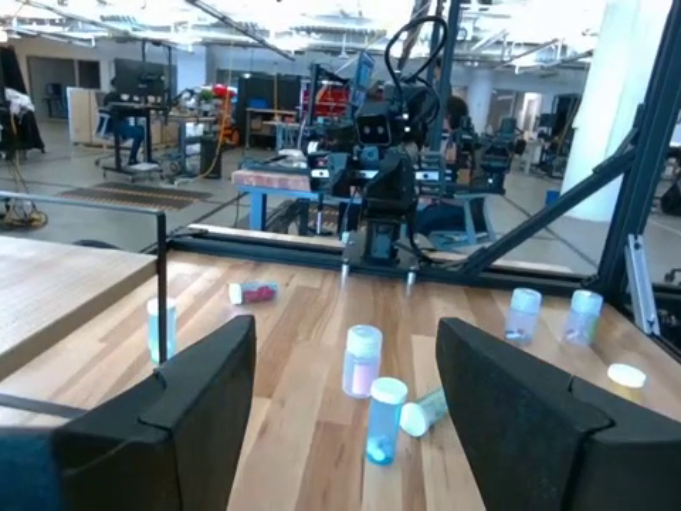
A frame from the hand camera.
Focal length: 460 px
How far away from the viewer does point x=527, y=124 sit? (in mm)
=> About 4435 millimetres from the camera.
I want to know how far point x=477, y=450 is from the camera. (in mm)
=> Somewhere near 89 millimetres.
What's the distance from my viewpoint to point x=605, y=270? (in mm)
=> Estimated at 733 millimetres.
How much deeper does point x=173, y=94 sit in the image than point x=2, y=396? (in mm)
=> My estimate is 4134 millimetres.
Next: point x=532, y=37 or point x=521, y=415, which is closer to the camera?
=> Point x=521, y=415, I think.
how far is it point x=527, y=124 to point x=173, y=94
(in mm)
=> ~3446 millimetres
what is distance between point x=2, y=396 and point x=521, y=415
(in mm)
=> Roughly 453 millimetres.
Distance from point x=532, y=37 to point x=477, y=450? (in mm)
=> Around 4822 millimetres, point to point.
